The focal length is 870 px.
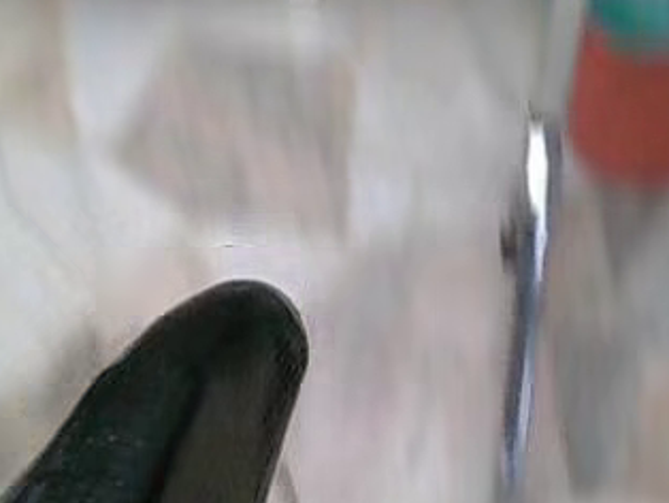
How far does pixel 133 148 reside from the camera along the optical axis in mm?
997

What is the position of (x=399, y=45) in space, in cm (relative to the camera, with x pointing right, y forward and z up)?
(7.9, 103.0, 24.0)

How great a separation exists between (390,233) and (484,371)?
0.598 ft

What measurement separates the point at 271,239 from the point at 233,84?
0.223 metres

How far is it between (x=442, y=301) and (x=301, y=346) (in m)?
0.751

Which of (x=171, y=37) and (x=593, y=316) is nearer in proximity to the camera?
(x=593, y=316)

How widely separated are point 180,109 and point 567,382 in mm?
537

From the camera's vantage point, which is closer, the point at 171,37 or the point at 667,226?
the point at 667,226

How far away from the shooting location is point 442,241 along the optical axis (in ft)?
2.891

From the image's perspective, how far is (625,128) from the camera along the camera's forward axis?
32.52 inches

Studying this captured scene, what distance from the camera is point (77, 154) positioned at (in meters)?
1.002

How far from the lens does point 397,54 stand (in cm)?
102.4

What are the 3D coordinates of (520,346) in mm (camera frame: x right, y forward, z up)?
(129, 579, -65)

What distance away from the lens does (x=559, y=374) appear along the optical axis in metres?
0.791

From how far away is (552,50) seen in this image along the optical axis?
1.497 feet

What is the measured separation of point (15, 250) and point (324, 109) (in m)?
0.362

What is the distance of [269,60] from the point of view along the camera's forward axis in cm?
104.3

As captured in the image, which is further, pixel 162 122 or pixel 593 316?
pixel 162 122

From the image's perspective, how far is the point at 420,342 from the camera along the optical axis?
82.6 cm

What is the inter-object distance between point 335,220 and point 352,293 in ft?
0.293

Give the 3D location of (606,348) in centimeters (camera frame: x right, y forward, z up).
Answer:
(26.3, 79.9, -9.3)
